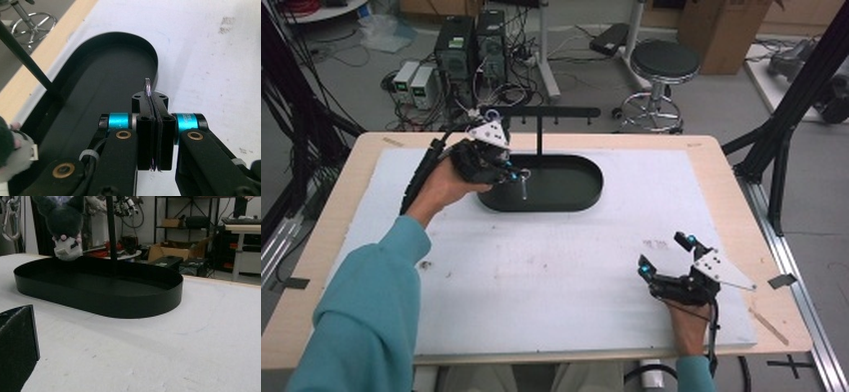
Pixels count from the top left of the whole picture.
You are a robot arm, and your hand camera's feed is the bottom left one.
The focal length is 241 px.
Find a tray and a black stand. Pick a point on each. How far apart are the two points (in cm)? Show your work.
Tray: at (112, 301), depth ≈ 29.4 cm
Black stand: at (112, 226), depth ≈ 40.9 cm
Gap across the image ≈ 13.0 cm
Depth gap = 40.9 − 29.4 = 11.5 cm
Straight-line distance = √(gap across the image² + depth gap²) = √(13.0² + 11.5²) = 17.4 cm
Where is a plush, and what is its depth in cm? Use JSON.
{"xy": [63, 223], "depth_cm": 42.1}
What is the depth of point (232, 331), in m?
0.263
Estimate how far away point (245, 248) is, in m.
2.390
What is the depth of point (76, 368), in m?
0.212
